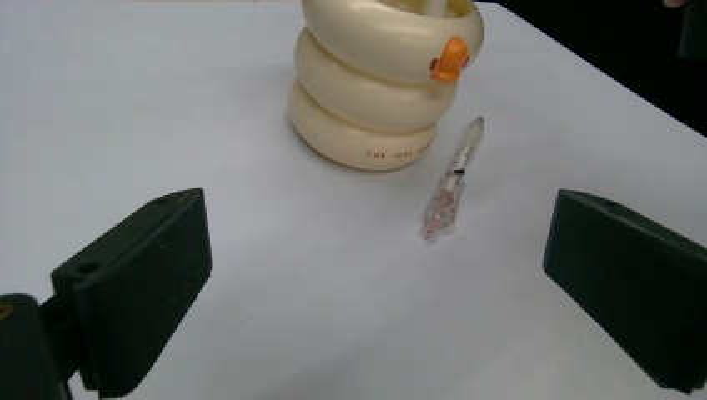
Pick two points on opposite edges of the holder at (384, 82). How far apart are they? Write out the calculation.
Actual size ≈ 10.0 cm
Edge pixels: (292, 85), (457, 85)
Size in the image = 457 - 292 = 165 px
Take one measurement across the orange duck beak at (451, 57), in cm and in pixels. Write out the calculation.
Actual size ≈ 2.1 cm
Edge pixels: (439, 80), (461, 40)
Size in the image = √((461 - 439)² + (80 - 40)²) = 46 px
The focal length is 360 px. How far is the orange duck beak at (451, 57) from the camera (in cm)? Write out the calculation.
Depth = focal length · actual size / size in the image = 360 · 2.1 / 46 = 16.4 cm
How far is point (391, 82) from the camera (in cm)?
18.7
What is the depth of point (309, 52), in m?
0.199
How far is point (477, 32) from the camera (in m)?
0.186
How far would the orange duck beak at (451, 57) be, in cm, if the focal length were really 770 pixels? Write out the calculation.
Depth = focal length · actual size / size in the image = 770 · 2.1 / 46 = 35.2 cm
